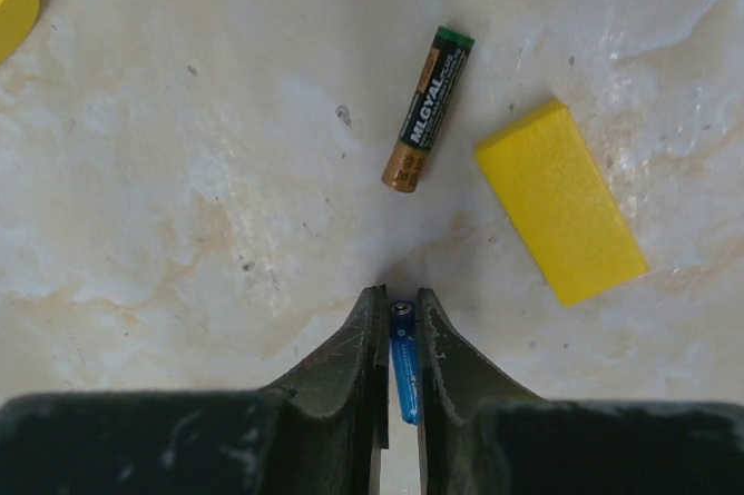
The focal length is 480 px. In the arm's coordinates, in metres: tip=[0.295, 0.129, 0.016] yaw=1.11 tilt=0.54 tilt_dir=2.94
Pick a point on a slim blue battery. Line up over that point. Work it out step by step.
Slim blue battery: pixel (404, 373)
Where the gripper would land: (404, 293)
Error right in the picture: about 0.003 m
Error up in the picture: about -0.020 m
Picture right, in the arm's axes = (cos(yaw), sin(yaw)) = (cos(1.11), sin(1.11)) = (0.445, 0.896)
Picture up, in the arm's axes = (-sin(yaw), cos(yaw)) = (-0.896, 0.445)
Move = error right * picture right + error up * picture up = 0.003 * (0.445, 0.896) + (-0.020) * (-0.896, 0.445) = (0.019, -0.006) m
New position = tip + move = (0.295, 0.129) + (0.019, -0.006) = (0.314, 0.123) m
Distance to move = sqrt(0.019^2 + (-0.006)^2) = 0.01992 m
Lined up to begin with (within 0.02 m)? 0.01992 < 0.02, so yes
